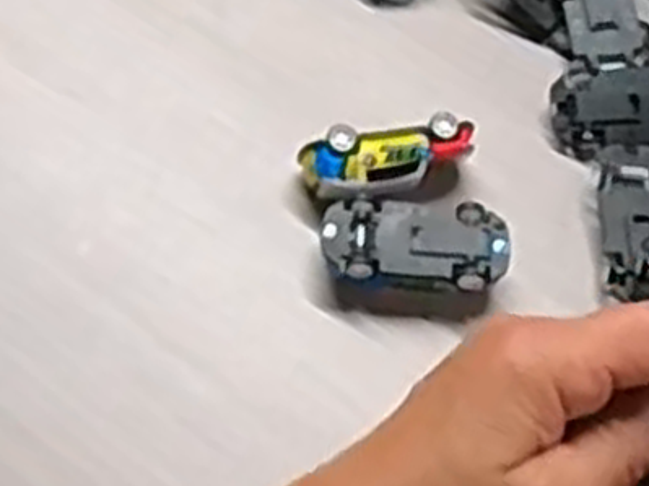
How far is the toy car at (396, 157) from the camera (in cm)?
45.9
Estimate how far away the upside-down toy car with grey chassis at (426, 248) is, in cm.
44.5
